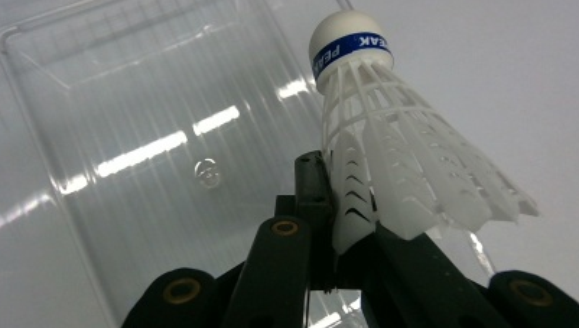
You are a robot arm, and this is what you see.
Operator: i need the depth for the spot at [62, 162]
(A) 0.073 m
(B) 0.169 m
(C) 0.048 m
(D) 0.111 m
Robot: B
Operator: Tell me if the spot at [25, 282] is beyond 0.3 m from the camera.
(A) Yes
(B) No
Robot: B
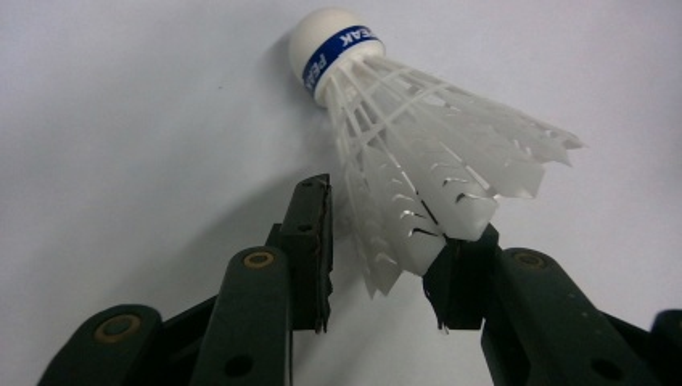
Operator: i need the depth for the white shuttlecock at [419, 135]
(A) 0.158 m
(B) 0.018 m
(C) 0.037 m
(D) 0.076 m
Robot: D
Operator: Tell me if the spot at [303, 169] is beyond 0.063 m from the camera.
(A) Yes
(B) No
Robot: A
